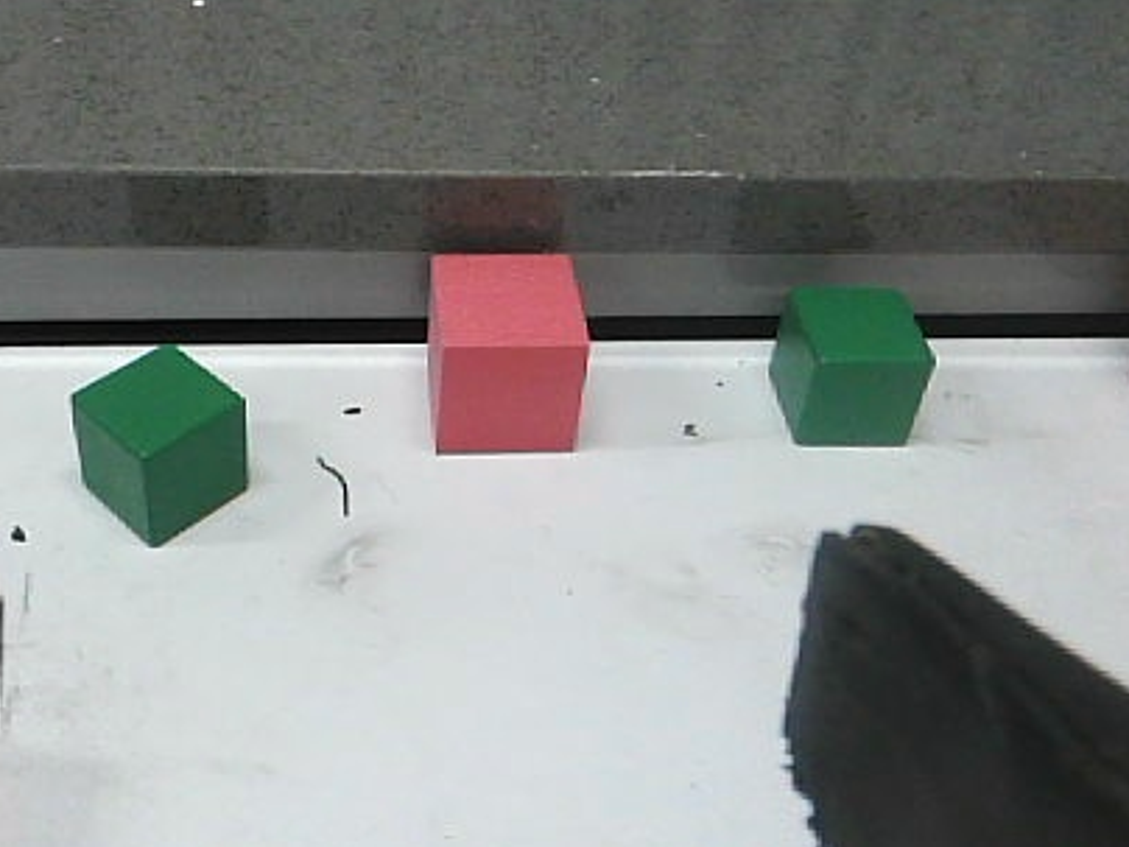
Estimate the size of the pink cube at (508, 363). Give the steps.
Real size ≈ 8.2 cm
Opposite edges: (508, 255), (508, 451)
Size in pixels = 451 − 255 = 196 px
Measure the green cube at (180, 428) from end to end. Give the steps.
Real size ≈ 7.2 cm
Opposite edges: (87, 487), (237, 394)
Size in pixels = √((237 − 87)² + (487 − 394)²) = 176 px
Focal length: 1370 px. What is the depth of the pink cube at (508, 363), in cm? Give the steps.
Depth = focal length × real size / size in pixels = 1370 × 8.2 / 196 = 57.3 cm
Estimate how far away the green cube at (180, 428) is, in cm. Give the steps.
Depth = focal length × real size / size in pixels = 1370 × 7.2 / 176 = 56.0 cm
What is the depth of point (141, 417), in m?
0.515
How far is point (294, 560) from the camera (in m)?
0.525
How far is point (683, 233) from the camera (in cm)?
59.9
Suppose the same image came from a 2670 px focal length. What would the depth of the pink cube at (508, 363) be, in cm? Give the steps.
Depth = focal length × real size / size in pixels = 2670 × 8.2 / 196 = 111.7 cm
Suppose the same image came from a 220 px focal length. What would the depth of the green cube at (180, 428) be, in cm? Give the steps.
Depth = focal length × real size / size in pixels = 220 × 7.2 / 176 = 9.0 cm
